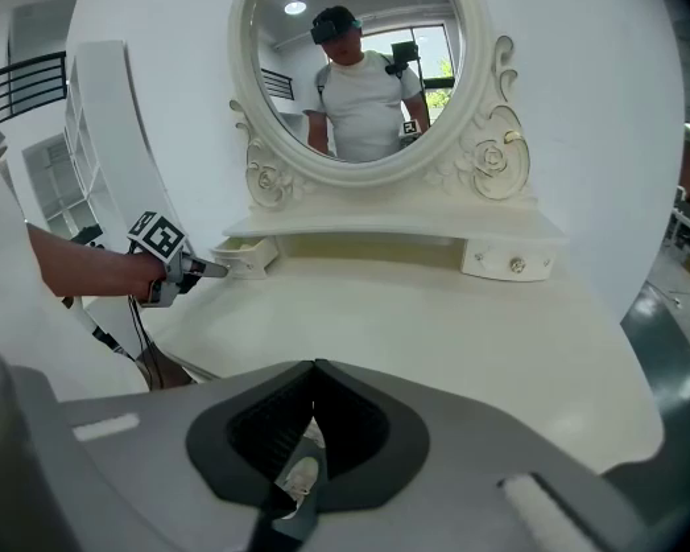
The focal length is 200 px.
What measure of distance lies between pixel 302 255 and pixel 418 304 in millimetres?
302

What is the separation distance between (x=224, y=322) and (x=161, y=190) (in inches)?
37.93

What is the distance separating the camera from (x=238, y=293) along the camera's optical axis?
0.40 m

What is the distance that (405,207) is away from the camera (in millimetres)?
416

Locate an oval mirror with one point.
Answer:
(356,48)

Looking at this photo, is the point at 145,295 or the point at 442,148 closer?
the point at 145,295

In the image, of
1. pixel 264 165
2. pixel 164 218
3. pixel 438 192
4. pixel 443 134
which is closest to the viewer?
pixel 164 218

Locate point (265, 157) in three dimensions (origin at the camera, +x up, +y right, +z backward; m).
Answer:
(0.308, -0.199, -0.442)

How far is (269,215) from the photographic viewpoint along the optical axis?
52.5cm

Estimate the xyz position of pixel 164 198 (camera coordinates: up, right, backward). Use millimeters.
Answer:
(402, -925, -740)

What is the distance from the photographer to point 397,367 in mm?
239

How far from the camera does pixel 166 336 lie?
0.31 metres

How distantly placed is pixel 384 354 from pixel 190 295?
47.0 cm

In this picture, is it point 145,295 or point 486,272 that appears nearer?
point 145,295

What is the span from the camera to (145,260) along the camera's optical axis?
0.759ft

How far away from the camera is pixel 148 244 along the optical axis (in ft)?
0.72

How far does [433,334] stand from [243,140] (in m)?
0.61

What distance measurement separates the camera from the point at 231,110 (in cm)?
37.5
